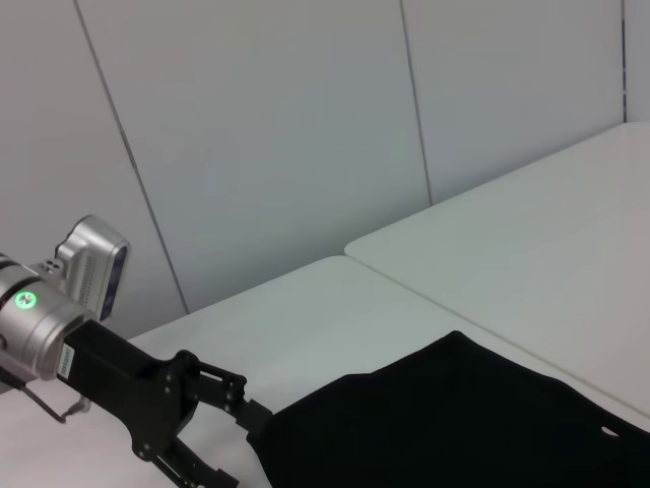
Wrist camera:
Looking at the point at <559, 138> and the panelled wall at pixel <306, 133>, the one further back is the point at <559, 138>.
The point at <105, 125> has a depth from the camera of 28.2 inches.
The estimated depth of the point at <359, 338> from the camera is 24.7 inches.
